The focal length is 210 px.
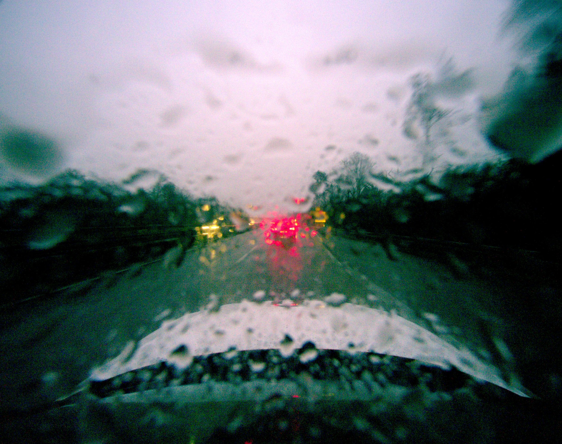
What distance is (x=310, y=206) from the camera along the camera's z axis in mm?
45255

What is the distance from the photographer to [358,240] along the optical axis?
17.1 meters

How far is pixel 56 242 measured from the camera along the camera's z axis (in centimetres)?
738

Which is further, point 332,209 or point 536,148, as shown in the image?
point 332,209

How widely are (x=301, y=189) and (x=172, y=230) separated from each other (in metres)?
33.4

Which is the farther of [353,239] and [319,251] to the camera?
[319,251]

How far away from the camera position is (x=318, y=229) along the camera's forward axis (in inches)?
1779

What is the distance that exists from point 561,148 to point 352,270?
11.6 m

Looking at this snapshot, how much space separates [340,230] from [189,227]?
33634 mm

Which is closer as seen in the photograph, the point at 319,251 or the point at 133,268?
the point at 133,268

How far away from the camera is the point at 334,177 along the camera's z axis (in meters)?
43.8

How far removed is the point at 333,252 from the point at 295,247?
3188 cm

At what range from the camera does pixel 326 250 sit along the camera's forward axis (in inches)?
1755

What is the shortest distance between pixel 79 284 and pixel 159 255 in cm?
497

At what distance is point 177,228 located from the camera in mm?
15021

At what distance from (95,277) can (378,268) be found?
27.8ft

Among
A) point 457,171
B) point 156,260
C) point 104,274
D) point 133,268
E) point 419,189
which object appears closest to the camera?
point 104,274

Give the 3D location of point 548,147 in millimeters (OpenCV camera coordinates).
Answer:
(12419, -3409, 9907)

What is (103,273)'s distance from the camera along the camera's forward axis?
20.7ft

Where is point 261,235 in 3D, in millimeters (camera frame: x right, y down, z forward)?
(-1596, 970, 14279)

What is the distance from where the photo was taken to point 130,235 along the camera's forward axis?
10570 millimetres

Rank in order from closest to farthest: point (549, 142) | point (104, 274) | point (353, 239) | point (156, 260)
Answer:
point (104, 274), point (156, 260), point (549, 142), point (353, 239)

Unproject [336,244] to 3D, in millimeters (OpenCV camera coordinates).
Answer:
(10855, 4933, 44433)
